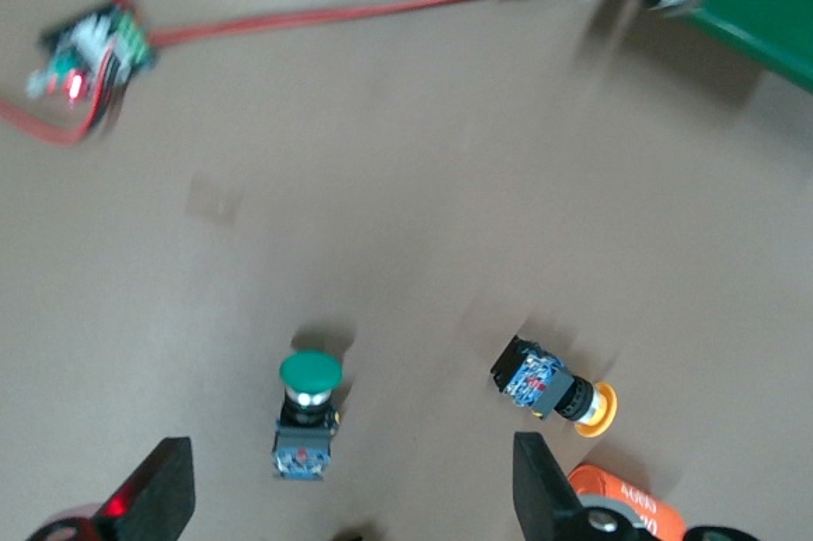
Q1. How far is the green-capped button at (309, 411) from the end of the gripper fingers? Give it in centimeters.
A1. 17.7

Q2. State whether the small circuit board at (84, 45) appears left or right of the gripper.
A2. left

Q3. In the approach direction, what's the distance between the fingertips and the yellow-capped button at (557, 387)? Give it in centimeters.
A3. 18.0

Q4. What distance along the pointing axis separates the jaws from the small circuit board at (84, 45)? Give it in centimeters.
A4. 12.4

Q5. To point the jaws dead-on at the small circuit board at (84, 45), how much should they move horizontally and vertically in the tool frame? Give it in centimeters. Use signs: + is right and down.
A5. [-14.6, -15.2]

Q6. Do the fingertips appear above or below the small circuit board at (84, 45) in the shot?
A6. below

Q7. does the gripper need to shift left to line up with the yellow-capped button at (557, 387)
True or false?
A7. false

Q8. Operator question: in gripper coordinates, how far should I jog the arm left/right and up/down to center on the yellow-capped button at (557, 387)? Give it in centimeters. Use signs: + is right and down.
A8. [11.6, 4.7]

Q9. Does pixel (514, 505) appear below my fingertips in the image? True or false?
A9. true

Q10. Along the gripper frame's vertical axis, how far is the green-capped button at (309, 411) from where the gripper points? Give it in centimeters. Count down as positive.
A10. 5.6

